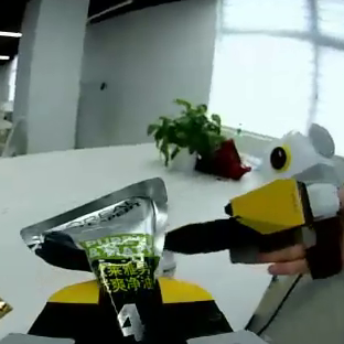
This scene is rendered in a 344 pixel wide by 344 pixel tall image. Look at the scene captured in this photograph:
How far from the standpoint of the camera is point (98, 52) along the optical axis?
3.397 meters

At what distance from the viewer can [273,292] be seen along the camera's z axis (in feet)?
1.337

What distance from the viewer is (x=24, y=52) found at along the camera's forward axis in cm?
233.6

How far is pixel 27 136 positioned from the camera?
97.89 inches

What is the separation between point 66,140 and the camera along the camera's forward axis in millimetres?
3003

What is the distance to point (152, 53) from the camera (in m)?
2.900

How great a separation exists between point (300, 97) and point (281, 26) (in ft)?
2.712

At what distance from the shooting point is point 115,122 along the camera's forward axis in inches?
134.02

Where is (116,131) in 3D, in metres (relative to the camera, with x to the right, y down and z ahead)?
(-0.826, -0.608, 3.407)

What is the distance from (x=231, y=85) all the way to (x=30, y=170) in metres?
2.286

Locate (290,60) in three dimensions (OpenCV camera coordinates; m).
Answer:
(1.319, -1.160, 2.065)

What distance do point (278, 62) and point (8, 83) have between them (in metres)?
5.307

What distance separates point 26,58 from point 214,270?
3169mm

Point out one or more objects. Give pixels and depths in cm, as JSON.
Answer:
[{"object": "green-labelled tube", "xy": [121, 261], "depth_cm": 10.7}]

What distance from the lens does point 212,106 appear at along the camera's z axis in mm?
2641

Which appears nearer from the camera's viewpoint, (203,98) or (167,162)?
(167,162)

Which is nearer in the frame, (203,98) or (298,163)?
(298,163)

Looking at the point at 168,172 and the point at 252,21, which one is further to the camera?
the point at 252,21
